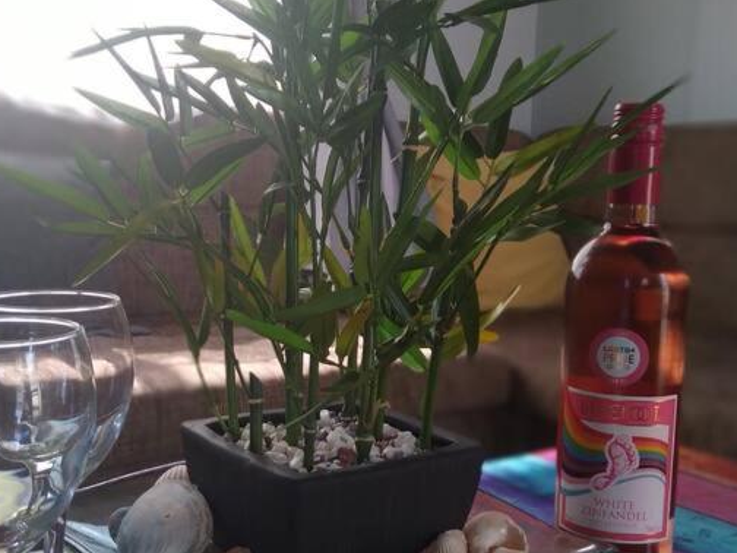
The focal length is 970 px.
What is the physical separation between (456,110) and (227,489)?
0.82ft

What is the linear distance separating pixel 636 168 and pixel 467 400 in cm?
125

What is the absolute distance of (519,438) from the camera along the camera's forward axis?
1.91 metres

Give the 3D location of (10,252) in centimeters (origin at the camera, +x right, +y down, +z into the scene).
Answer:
(-60, -4, 159)

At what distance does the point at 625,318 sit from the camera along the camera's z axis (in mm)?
647

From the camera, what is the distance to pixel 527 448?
192 cm

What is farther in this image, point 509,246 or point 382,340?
point 509,246

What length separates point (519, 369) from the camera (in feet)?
6.12

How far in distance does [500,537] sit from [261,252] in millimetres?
227

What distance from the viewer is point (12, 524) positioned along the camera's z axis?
0.38m

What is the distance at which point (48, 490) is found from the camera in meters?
0.39

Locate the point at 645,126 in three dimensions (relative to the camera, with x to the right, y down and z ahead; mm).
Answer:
(161, -87, 575)

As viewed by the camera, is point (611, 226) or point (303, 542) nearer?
point (303, 542)

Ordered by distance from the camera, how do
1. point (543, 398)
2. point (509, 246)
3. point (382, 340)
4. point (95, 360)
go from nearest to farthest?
point (95, 360) → point (382, 340) → point (543, 398) → point (509, 246)

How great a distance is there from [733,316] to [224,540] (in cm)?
187

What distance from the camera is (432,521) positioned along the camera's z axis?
22.6 inches

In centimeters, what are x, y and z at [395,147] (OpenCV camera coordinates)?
(3, -15, 109)

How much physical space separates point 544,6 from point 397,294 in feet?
7.75

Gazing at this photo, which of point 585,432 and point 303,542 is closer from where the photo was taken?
point 303,542

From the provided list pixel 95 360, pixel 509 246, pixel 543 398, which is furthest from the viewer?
pixel 509 246

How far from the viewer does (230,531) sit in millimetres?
556

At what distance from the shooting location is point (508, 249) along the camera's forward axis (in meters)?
2.32

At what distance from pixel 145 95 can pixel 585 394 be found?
1.10 feet
